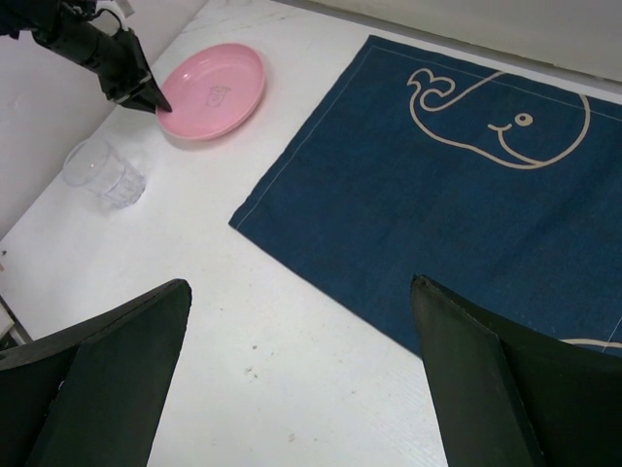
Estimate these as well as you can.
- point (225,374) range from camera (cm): 46.0
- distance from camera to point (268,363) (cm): 45.0
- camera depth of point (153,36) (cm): 73.2
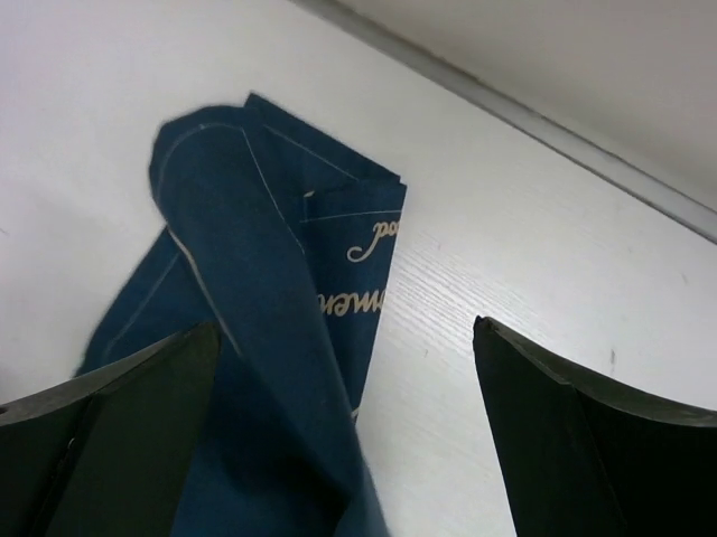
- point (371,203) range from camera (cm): 32.7
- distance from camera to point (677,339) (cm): 32.1
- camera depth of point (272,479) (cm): 28.8
